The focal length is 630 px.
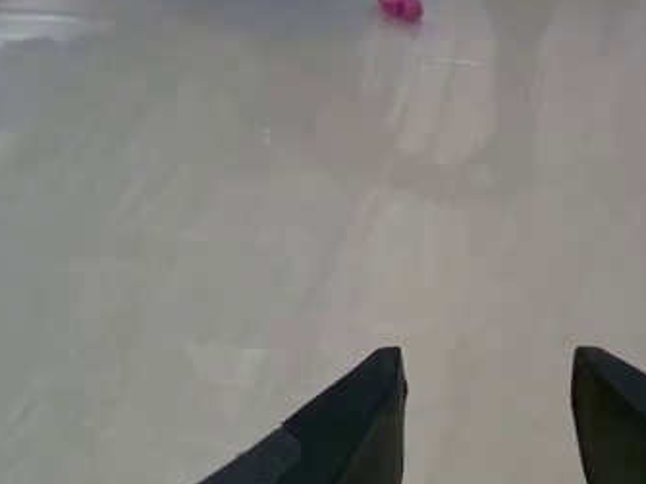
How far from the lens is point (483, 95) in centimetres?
35.7

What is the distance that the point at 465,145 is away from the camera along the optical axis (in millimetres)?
328

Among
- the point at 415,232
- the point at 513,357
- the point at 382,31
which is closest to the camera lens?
the point at 513,357

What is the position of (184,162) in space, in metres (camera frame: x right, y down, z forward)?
(-0.069, -0.040, 0.339)

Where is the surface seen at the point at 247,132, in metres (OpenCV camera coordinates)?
(-0.039, -0.059, 0.353)

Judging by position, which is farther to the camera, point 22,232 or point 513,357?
point 22,232

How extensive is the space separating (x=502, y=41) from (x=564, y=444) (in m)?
0.279

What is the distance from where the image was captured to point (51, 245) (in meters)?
0.306

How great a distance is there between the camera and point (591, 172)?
0.997 feet

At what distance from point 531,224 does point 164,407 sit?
175 mm

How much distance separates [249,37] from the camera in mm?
424

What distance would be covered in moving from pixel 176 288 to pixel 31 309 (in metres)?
0.059

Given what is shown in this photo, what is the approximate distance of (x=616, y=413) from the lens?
0.079 m

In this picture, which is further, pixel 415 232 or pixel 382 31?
pixel 382 31

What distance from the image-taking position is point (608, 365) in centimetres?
9.1

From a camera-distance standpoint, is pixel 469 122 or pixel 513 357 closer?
pixel 513 357

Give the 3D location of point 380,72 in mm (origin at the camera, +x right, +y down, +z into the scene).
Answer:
(36, -103, 383)

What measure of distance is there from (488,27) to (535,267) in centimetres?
21.2

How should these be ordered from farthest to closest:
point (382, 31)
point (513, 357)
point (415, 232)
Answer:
1. point (382, 31)
2. point (415, 232)
3. point (513, 357)

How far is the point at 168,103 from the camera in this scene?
378 millimetres

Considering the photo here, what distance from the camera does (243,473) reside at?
65 millimetres

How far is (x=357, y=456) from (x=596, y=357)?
0.049 m

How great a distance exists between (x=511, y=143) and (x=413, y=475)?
191 millimetres
